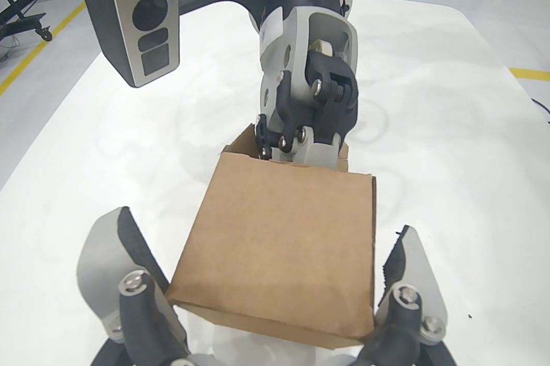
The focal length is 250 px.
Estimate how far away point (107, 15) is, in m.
0.096
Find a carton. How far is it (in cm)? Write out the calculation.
Location: (279, 242)
Opposite edges: (187, 240), (374, 249)
Span in the image = sqrt((374 - 187)**2 + (249 - 240)**2) = 187 px
True span ~ 7.9 cm
Depth = focal length * true span / span in the image = 250 * 7.9 / 187 = 10.6 cm
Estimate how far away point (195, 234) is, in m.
0.105
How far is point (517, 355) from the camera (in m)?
0.151
